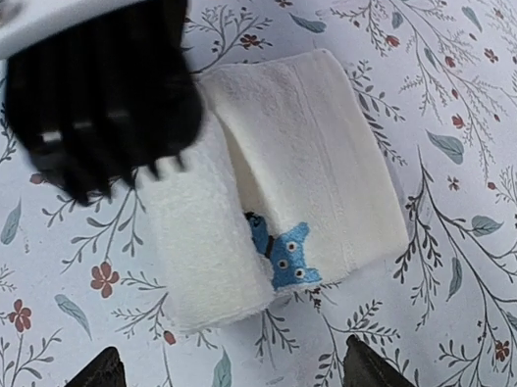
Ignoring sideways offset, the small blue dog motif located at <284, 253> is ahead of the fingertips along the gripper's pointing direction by 72 mm.
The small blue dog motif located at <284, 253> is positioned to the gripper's right.
